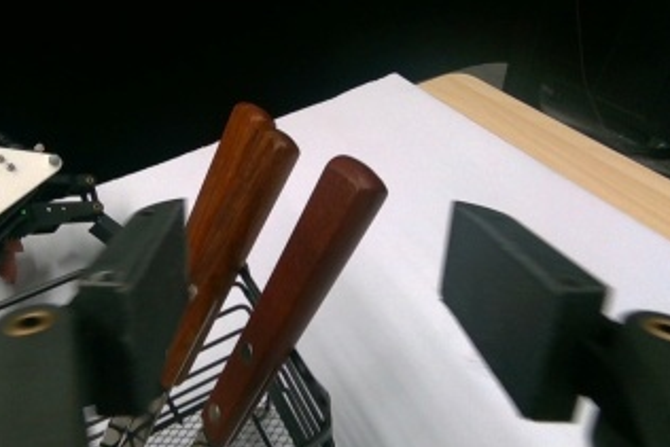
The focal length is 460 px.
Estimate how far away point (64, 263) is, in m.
0.363
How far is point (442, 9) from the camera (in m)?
1.210
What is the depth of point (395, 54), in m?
1.234
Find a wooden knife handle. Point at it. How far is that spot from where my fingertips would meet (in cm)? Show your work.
Where the fingertips would meet: at (307, 223), depth ≈ 11.2 cm
Wooden knife handle: at (348, 195), depth ≈ 10.5 cm
Forward = object depth - fingertip depth = 10.5 - 11.2 = -0.7 cm
Right of the fingertips ≈ 0.9 cm
Down from the fingertips ≈ -0.7 cm
Straight-line distance = √(forward² + right² + down²) = √((-0.7)² + 0.9² + (-0.7)²) = 1.3 cm
